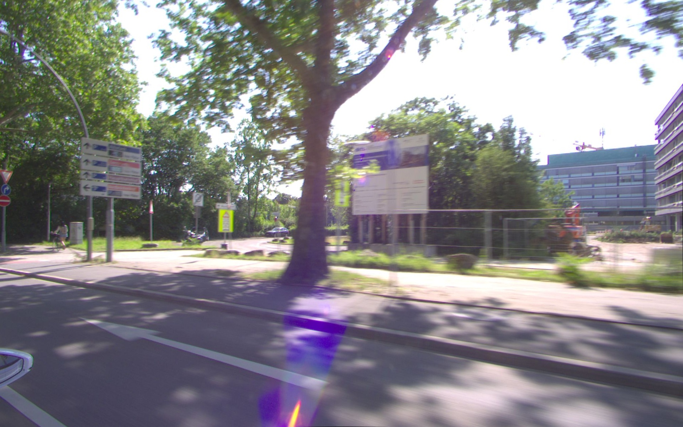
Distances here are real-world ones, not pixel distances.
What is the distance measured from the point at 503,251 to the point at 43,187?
34031mm

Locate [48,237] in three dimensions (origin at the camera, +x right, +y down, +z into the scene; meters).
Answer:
(-24.22, 1.39, 28.81)

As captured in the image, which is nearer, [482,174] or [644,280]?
[644,280]

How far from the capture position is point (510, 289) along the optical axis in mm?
7905

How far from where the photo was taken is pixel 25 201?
2769 cm

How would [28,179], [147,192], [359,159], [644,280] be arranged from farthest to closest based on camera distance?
1. [147,192]
2. [28,179]
3. [359,159]
4. [644,280]

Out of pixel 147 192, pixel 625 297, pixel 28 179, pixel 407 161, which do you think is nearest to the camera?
pixel 625 297

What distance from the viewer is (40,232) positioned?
2858 cm

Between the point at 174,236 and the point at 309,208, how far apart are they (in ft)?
99.2

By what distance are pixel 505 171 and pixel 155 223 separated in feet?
99.1

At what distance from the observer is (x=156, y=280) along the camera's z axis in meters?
9.26

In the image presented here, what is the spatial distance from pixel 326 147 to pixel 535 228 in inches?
735

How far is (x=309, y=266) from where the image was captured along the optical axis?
8611mm

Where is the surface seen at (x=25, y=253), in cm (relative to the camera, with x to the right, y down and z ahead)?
(-1713, 175, 1890)

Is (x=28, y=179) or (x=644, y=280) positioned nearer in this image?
(x=644, y=280)

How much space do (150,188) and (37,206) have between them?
12657 millimetres

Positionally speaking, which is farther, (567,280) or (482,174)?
(482,174)

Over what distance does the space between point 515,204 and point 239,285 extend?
17.5 m

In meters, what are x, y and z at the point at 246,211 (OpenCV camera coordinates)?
(-13.98, -1.21, 50.98)

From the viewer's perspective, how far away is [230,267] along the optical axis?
11.8 m

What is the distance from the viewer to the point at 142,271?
10966 millimetres

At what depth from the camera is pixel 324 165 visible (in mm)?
8832

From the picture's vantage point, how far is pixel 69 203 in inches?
1118
